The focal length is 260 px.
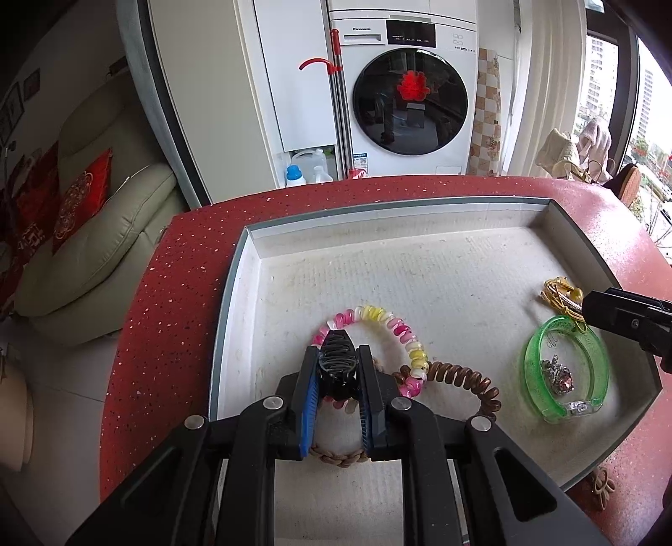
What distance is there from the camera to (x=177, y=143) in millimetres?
630

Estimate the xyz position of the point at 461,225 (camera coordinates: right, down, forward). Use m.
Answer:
(0.106, -0.054, 0.203)

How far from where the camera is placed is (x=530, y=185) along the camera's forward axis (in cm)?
26.5

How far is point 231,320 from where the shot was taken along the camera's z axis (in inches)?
5.72

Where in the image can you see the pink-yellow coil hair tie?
(403, 332)

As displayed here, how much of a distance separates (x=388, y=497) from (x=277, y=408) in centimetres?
8.3

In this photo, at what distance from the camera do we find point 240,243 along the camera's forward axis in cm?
17.6

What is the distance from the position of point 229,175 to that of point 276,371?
813 millimetres

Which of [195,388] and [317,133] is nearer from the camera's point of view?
[195,388]

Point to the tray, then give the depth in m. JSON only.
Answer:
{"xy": [252, 269], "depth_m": 0.190}

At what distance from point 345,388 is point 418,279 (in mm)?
104

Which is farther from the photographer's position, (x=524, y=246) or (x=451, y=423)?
(x=524, y=246)

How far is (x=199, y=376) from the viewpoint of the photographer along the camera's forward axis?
6.09 inches

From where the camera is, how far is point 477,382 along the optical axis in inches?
4.33

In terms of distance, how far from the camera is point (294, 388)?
9.2cm

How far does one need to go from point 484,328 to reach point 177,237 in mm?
319

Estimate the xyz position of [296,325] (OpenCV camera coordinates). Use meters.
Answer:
(-0.028, 0.025, 0.168)

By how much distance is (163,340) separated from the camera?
176mm

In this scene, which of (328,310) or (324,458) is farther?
(328,310)
